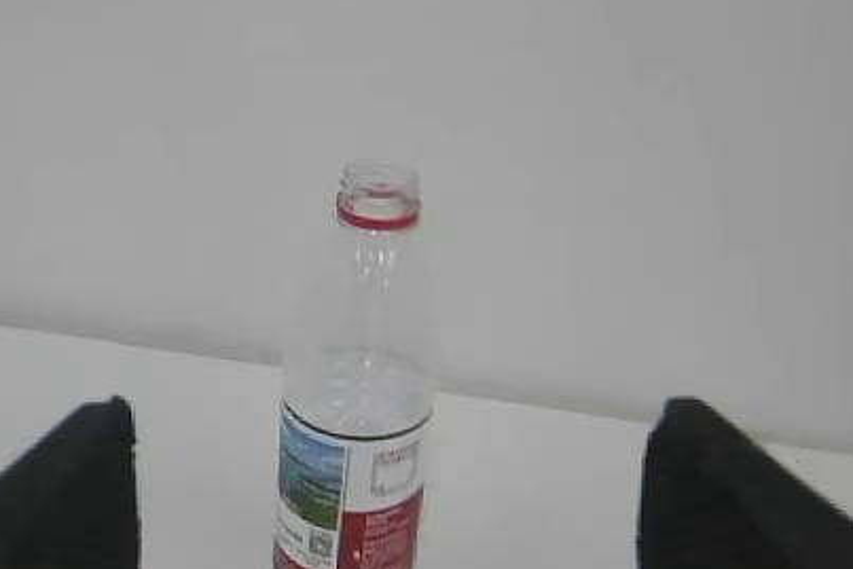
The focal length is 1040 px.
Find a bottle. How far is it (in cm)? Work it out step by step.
Location: (358, 356)
Edge pixels: (283, 410), (429, 418)
Apparent span = √((429 − 283)² + (418 − 410)²) = 146 px
True span ≈ 5.8 cm
Depth = focal length × true span / apparent span = 1040 × 5.8 / 146 = 41.3 cm
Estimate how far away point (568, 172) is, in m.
0.605
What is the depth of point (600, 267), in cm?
62.9
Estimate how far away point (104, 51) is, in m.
0.616
